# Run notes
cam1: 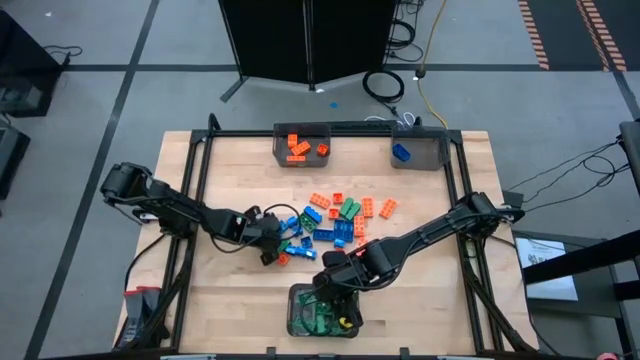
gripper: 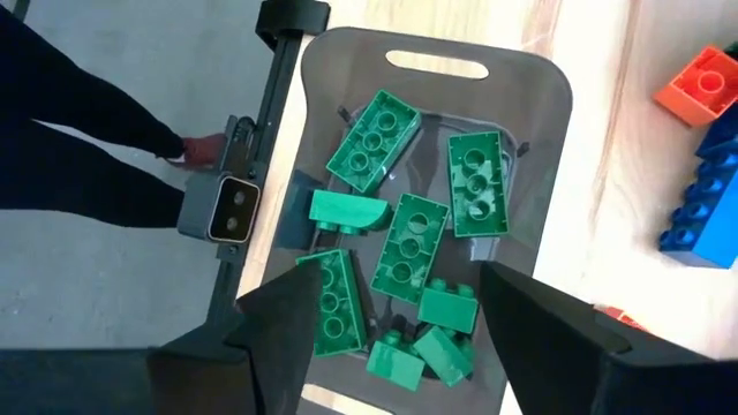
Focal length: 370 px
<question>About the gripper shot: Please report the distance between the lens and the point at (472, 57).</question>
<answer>I'd say 18.8 cm.</answer>
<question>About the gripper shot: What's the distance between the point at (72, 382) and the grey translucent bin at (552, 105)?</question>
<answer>The distance is about 20.4 cm.</answer>
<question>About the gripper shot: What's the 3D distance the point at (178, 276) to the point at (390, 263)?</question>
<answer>roughly 105.9 cm</answer>
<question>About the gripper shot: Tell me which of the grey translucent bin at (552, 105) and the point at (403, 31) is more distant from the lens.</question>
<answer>The farther one is the point at (403, 31).</answer>
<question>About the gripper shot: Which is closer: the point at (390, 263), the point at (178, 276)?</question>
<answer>Going with the point at (390, 263).</answer>
